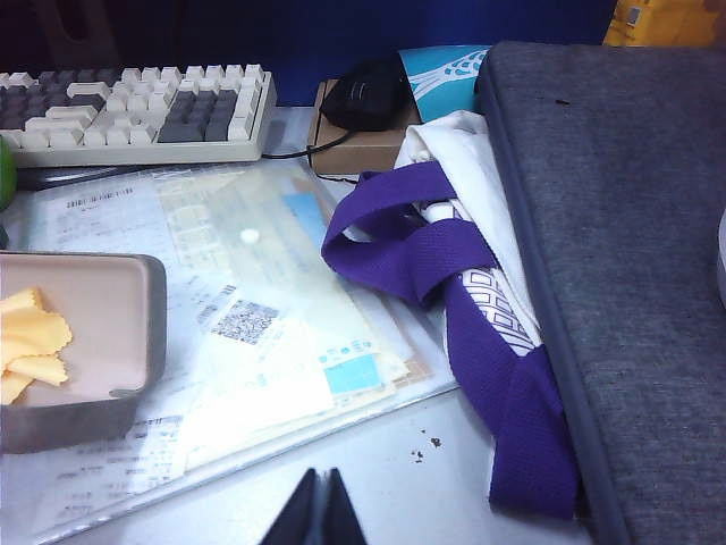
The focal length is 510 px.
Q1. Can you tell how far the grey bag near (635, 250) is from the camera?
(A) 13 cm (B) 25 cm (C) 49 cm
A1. (B)

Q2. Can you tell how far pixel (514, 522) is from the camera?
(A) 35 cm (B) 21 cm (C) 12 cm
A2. (B)

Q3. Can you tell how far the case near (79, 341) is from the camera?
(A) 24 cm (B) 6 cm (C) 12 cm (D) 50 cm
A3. (A)

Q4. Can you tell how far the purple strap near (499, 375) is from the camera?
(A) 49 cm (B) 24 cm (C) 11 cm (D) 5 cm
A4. (B)

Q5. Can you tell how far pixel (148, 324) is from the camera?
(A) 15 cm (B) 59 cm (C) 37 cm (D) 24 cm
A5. (D)

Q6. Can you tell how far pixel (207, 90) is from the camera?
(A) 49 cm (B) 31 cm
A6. (A)

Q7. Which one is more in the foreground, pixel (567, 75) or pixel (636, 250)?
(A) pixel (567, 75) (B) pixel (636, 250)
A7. (B)

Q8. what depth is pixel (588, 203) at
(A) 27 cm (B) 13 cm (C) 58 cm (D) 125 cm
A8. (A)

